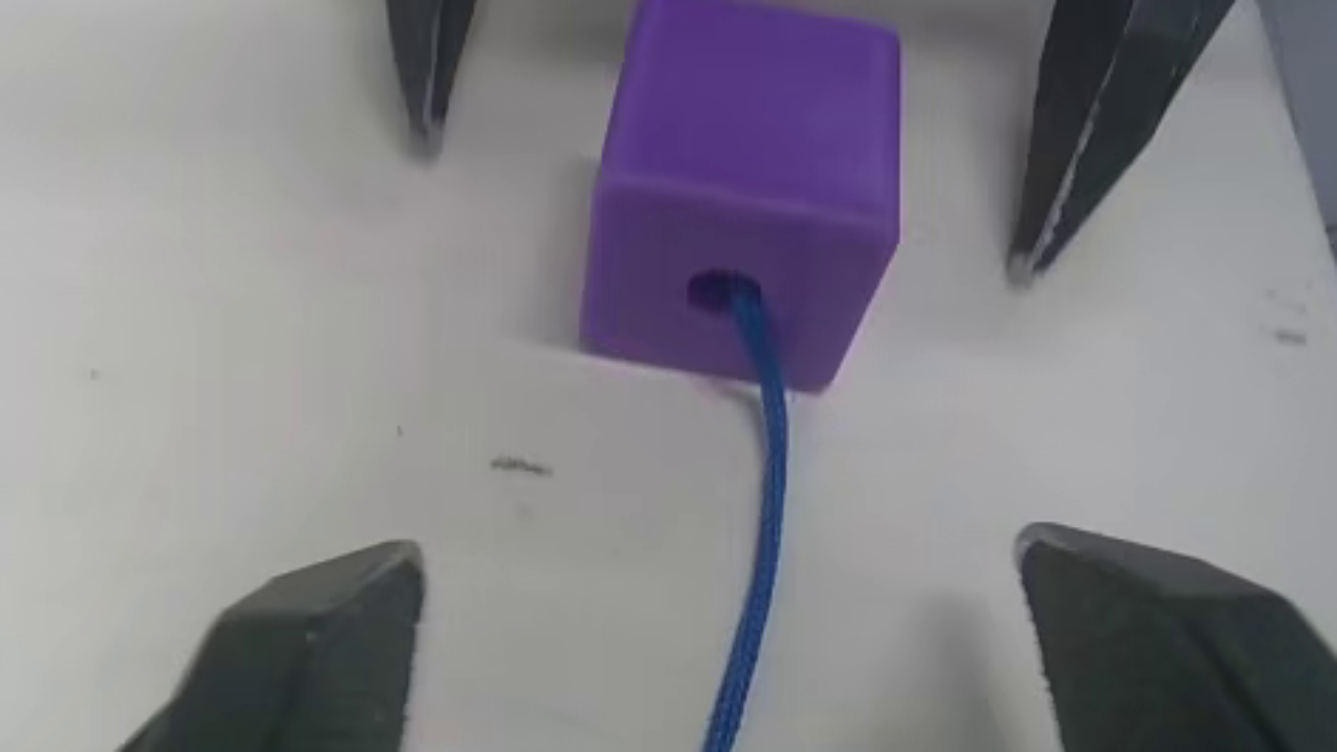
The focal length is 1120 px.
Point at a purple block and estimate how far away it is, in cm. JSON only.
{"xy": [753, 143], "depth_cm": 10.1}
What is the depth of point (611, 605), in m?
0.113
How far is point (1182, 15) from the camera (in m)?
0.117
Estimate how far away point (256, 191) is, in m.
0.134
